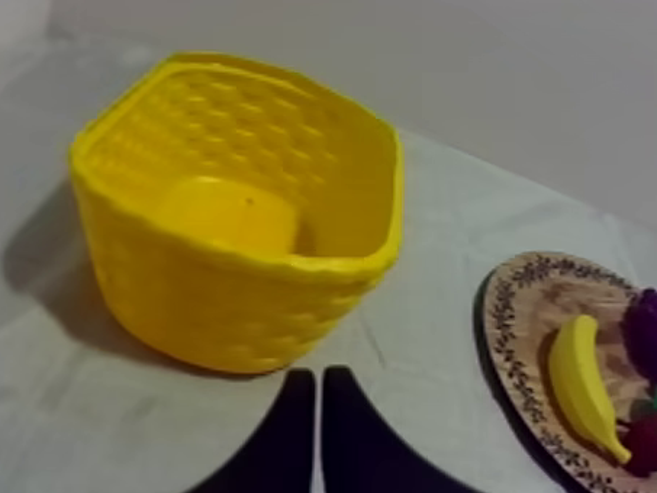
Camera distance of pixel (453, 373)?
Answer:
Approximately 0.403 metres.
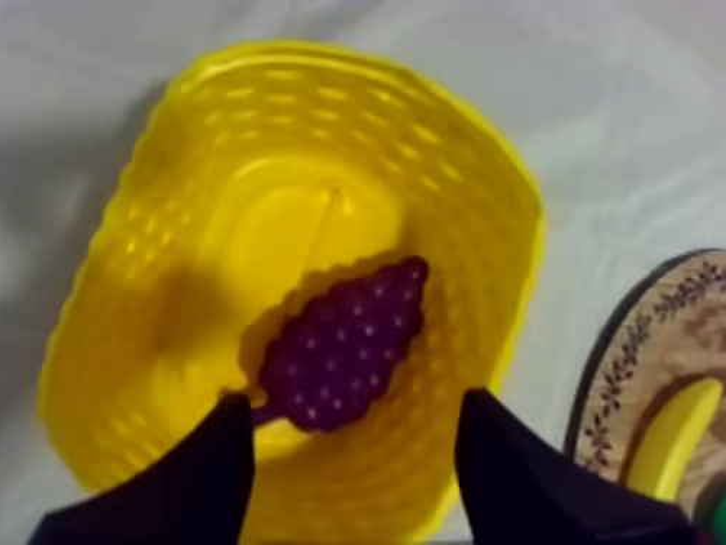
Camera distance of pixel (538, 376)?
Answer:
Approximately 0.364 metres.
